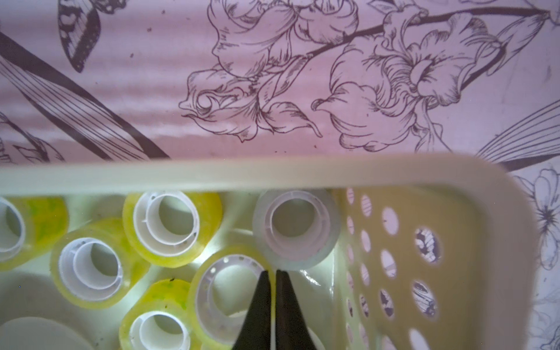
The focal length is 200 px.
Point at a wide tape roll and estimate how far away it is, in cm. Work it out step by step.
Location: (92, 289)
Endpoints: (58, 289), (129, 244)
Span in pixels = sqrt((129 - 58)^2 + (289 - 244)^2) = 84 px
Physical span ≈ 4.7 cm
Distance = focal length * physical span / span in pixels = 200 * 4.7 / 84 = 11.2 cm
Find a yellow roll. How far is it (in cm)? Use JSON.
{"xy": [41, 210], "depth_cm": 11.4}
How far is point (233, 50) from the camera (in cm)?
11.3
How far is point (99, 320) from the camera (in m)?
0.14
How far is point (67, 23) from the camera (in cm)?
11.2
